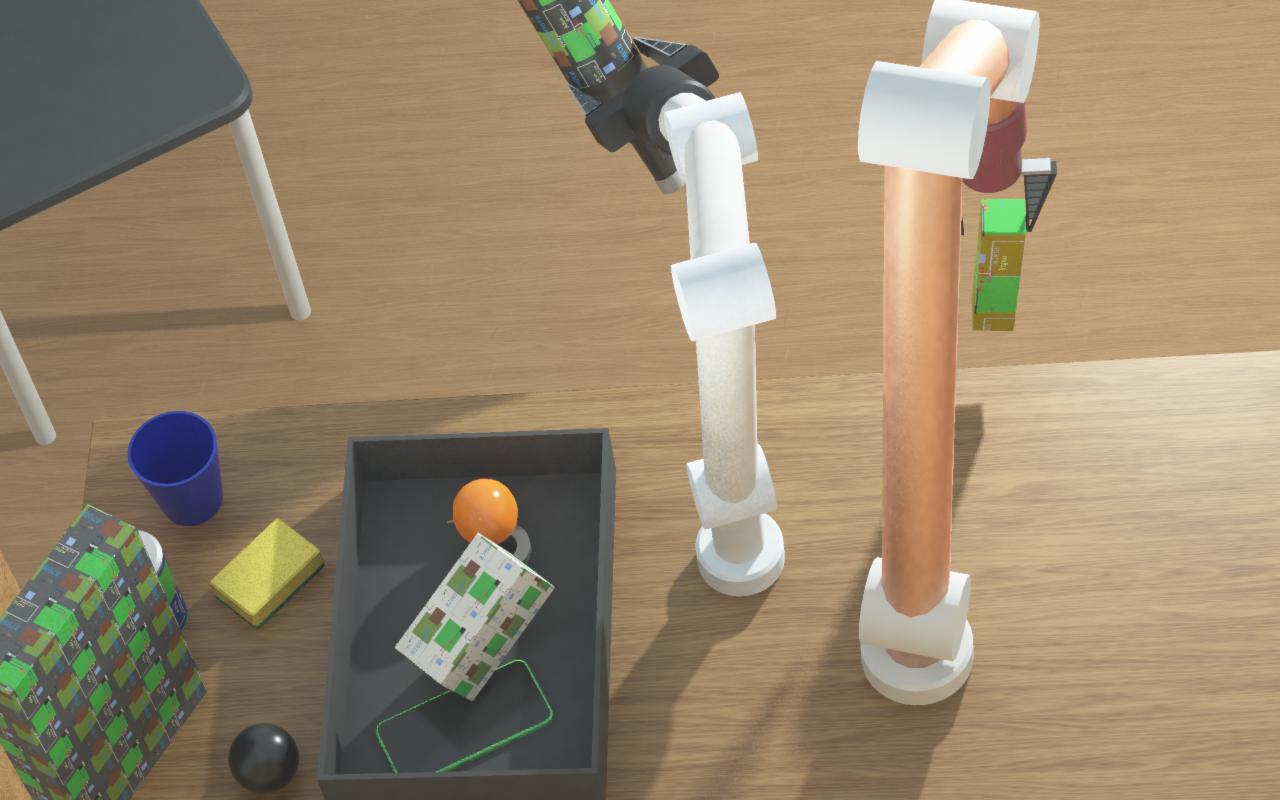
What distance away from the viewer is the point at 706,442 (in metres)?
2.787

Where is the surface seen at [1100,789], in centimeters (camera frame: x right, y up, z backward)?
(42.5, -36.0, -285.8)

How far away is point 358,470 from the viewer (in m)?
3.092

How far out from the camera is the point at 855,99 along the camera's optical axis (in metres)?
4.324

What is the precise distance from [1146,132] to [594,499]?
1.447 metres

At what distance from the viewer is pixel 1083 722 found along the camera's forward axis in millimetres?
2899

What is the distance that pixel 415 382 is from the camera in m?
4.122

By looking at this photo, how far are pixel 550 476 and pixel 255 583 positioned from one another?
313 millimetres

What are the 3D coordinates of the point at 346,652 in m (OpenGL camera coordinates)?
(-0.284, -0.244, -2.994)

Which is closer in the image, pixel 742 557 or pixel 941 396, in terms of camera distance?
pixel 941 396

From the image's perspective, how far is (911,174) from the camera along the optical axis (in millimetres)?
2438

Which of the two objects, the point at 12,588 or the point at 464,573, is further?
the point at 12,588

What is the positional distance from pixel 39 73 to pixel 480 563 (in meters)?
1.262

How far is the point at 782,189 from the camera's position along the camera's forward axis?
424.6 cm

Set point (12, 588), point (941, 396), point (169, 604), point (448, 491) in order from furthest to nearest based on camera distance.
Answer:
point (12, 588)
point (448, 491)
point (169, 604)
point (941, 396)

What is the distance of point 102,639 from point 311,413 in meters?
0.471

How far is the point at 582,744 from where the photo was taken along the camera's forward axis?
115.48 inches

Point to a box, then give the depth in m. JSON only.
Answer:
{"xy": [998, 264], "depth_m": 2.973}
